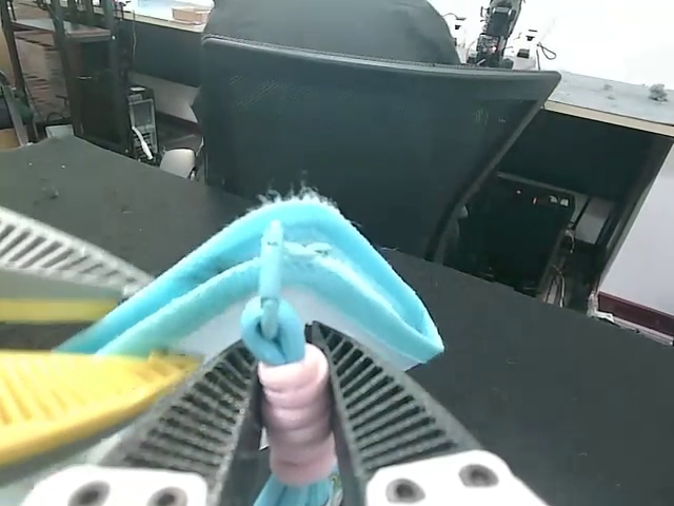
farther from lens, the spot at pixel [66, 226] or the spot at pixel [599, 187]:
the spot at pixel [599, 187]
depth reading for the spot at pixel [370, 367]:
4.3 inches
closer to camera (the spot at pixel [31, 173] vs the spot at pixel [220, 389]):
the spot at pixel [220, 389]
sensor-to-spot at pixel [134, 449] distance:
3.3 inches
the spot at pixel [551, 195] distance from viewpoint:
52.4 inches
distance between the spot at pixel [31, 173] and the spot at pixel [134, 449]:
22.4 inches
